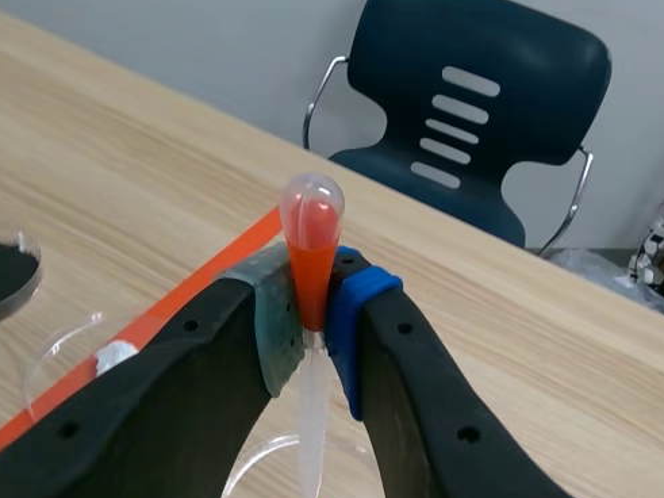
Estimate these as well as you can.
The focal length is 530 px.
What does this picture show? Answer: A black gripper holds a plastic dropper with an orange band above a light wooden table with clear dishes on it, and a dark chair stands behind the table.
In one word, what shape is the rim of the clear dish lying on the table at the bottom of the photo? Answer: Round
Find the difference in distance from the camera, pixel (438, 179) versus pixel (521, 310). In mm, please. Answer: 706 millimeters
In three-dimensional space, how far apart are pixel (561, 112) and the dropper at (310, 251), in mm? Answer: 920 millimeters
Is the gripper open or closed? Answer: The gripper is closed around the object it is holding.
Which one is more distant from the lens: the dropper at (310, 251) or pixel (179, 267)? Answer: pixel (179, 267)
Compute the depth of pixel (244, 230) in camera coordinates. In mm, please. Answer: 405 millimeters
